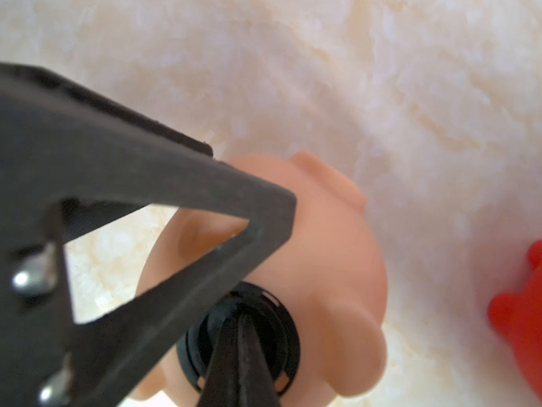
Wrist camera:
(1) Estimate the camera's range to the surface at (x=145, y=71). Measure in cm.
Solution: 18.8
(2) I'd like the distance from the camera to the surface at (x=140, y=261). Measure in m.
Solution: 0.179
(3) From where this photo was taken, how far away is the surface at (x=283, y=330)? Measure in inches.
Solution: 3.7
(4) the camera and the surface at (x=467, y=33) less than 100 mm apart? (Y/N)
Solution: N
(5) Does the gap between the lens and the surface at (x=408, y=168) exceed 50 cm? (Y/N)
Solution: N
